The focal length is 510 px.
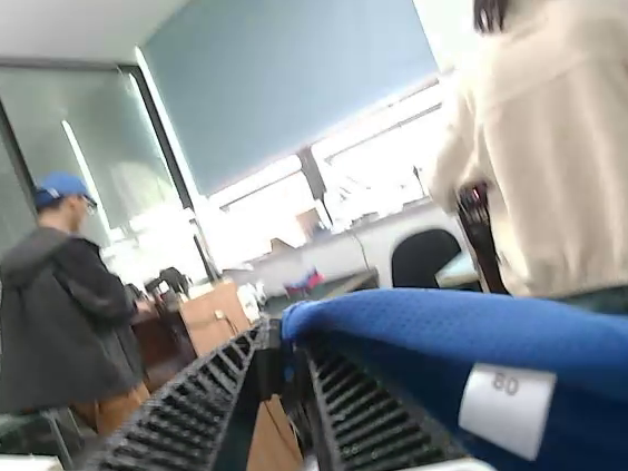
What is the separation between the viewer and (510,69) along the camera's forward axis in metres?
0.90

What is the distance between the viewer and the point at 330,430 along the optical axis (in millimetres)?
89

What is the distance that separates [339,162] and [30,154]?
187.1cm

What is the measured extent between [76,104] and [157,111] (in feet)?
1.70

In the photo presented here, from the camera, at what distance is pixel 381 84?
102.98 inches

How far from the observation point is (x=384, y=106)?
2.67 m

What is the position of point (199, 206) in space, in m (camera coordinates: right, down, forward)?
(-0.791, -0.201, 3.504)

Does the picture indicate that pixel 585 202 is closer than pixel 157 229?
Yes

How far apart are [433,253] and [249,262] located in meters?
1.49

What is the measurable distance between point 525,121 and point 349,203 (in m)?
2.06

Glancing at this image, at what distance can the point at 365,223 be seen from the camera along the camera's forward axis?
2.93m

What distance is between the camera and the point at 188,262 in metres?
3.53

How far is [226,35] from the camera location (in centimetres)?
305.3

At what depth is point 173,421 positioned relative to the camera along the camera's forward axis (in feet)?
0.29

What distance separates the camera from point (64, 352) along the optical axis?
1470 millimetres

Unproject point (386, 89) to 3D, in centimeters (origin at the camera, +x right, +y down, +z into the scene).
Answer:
(37.2, -74.4, 260.9)

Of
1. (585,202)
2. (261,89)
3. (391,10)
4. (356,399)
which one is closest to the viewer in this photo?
(356,399)

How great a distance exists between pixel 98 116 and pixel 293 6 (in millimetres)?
1546

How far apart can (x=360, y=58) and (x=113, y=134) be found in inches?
71.15

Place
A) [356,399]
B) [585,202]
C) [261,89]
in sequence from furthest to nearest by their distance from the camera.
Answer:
[261,89] → [585,202] → [356,399]

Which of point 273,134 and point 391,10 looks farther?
point 273,134

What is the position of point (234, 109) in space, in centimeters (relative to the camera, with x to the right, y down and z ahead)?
(-49.4, -78.0, 315.1)

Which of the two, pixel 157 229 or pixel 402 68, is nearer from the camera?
pixel 402 68
